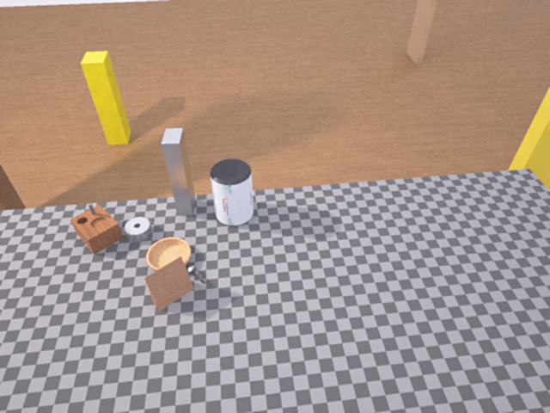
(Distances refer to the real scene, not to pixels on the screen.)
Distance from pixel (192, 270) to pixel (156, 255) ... 8 centimeters
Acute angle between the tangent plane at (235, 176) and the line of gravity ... 88 degrees
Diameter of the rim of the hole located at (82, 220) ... 2 centimeters
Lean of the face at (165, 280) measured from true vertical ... 17 degrees
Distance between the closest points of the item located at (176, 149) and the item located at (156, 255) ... 7 centimeters
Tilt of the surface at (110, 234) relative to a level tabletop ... 89 degrees
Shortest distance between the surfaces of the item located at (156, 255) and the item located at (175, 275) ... 2 centimeters
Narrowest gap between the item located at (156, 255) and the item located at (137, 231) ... 3 centimeters
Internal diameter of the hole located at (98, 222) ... 3 centimeters
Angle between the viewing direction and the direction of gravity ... 46 degrees
